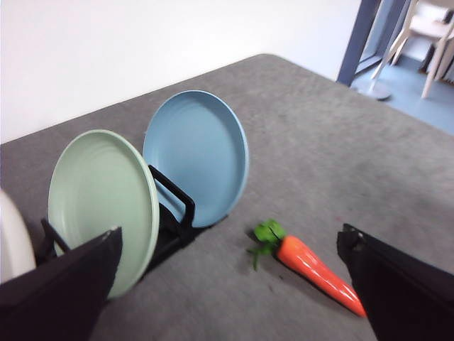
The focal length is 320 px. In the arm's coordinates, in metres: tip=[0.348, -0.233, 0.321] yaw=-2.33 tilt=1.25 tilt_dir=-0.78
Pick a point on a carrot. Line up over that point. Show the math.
Carrot: pixel (316, 267)
Spot straight below the gripper: below the image
Error right in the image ≈ 0.137 m
Error up in the image ≈ 0.181 m
Image right, in the arm's axes = (cos(yaw), sin(yaw)) = (cos(-2.33), sin(-2.33)) = (-0.688, -0.725)
Image up, in the arm's axes = (-sin(yaw), cos(yaw)) = (0.725, -0.688)
Move = error right × image right + error up × image up = 0.137 × (-0.688, -0.725) + 0.181 × (0.725, -0.688) = (0.037, -0.224) m
Target = tip + move = (0.348, -0.233) + (0.037, -0.224) = (0.385, -0.457) m
Length of the move = √(0.037² + (-0.224)²) = 0.227 m
Lined up to begin with (within 0.02 m)? 0.227 ≥ 0.02, so no
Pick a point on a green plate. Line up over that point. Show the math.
Green plate: pixel (100, 198)
Spot straight below the gripper: below the image
Error right in the image ≈ -0.161 m
Error up in the image ≈ 0.225 m
Image right, in the arm's axes = (cos(yaw), sin(yaw)) = (cos(-2.33), sin(-2.33)) = (-0.688, -0.725)
Image up, in the arm's axes = (-sin(yaw), cos(yaw)) = (0.725, -0.688)
Move = error right × image right + error up × image up = -0.161 × (-0.688, -0.725) + 0.225 × (0.725, -0.688) = (0.274, -0.038) m
Target = tip + move = (0.348, -0.233) + (0.274, -0.038) = (0.622, -0.271) m
Length of the move = √(0.274² + (-0.038)²) = 0.277 m
Lined up to begin with (within 0.02 m)? 0.277 ≥ 0.02, so no
